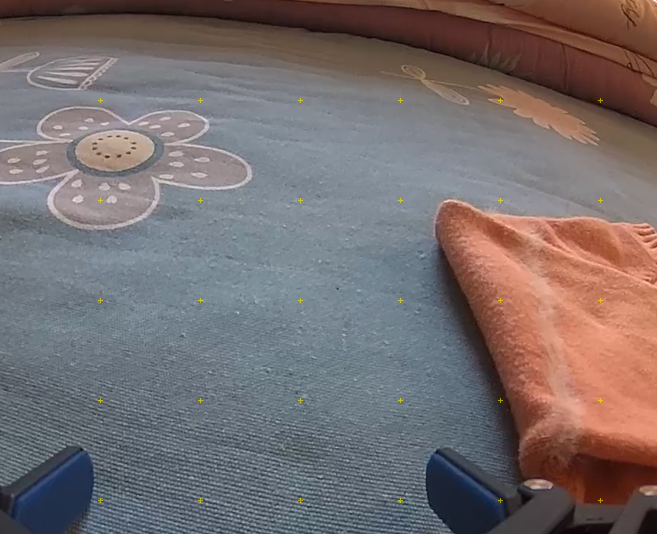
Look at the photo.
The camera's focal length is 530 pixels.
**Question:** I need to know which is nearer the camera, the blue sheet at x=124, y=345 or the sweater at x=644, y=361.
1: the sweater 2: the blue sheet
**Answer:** 2: the blue sheet

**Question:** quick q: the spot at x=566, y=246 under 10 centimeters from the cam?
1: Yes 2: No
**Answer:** 2: No

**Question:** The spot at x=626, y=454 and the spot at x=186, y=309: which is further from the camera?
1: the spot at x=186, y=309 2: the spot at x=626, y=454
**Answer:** 1: the spot at x=186, y=309

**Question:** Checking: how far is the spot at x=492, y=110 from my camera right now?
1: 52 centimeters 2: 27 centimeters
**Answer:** 1: 52 centimeters

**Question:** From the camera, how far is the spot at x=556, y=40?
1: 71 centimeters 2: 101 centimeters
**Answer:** 1: 71 centimeters

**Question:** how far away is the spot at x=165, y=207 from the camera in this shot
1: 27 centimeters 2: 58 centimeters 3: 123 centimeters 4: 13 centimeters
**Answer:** 1: 27 centimeters

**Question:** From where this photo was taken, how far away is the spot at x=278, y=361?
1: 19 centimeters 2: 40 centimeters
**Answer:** 1: 19 centimeters

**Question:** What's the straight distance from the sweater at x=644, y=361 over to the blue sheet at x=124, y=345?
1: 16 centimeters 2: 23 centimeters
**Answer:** 2: 23 centimeters

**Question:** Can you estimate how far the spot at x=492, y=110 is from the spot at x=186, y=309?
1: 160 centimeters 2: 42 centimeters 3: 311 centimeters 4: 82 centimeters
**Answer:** 2: 42 centimeters

